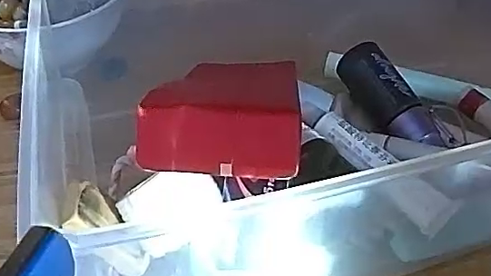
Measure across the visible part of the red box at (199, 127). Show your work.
Physical size ≈ 5.6 cm
Edge pixels: (135, 129), (302, 124)
Apparent size = √((302 - 135)² + (129 - 124)²) = 167 px
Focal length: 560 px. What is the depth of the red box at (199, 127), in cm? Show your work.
Distance = focal length × physical size / apparent size = 560 × 5.6 / 167 = 18.8 cm
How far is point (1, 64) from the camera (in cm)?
32.3
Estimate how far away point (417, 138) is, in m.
0.257
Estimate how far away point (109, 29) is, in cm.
27.9
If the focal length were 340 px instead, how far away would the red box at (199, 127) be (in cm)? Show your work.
Distance = focal length × physical size / apparent size = 340 × 5.6 / 167 = 11.4 cm
